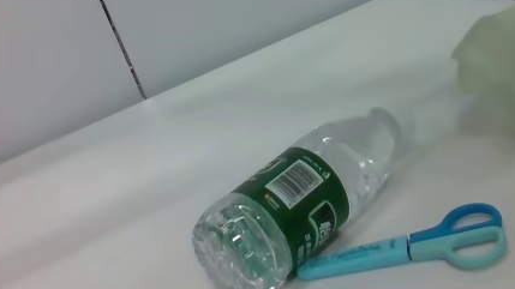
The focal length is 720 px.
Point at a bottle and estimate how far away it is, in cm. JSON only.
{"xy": [279, 220], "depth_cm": 41.3}
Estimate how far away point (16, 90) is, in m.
0.832
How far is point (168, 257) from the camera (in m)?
0.512
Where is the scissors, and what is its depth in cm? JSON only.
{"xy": [442, 241], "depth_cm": 41.6}
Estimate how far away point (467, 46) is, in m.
0.562
